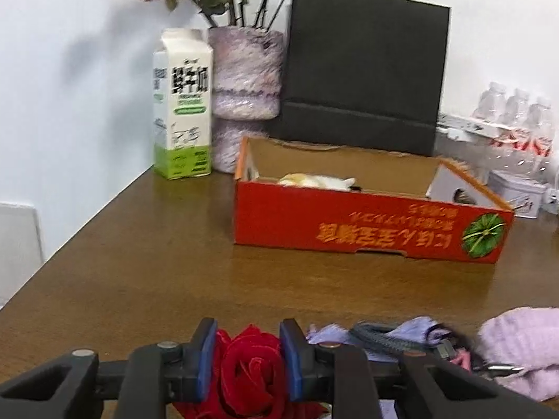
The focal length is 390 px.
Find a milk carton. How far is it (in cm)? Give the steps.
Location: (182, 106)
Endpoints: (153, 103), (210, 103)
Size in the image = 210 − 153 = 57 px
Physical size ≈ 8.8 cm
Distance from the camera = focal length × physical size ÷ size in the image = 390 × 8.8 ÷ 57 = 60.2 cm
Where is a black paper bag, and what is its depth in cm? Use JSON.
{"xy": [364, 67], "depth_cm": 55.1}
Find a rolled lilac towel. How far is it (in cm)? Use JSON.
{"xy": [539, 357], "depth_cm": 20.7}
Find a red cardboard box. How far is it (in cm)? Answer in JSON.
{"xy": [367, 229], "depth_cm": 39.5}
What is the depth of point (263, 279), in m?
0.357
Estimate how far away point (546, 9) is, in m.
0.529
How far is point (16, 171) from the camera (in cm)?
80.9
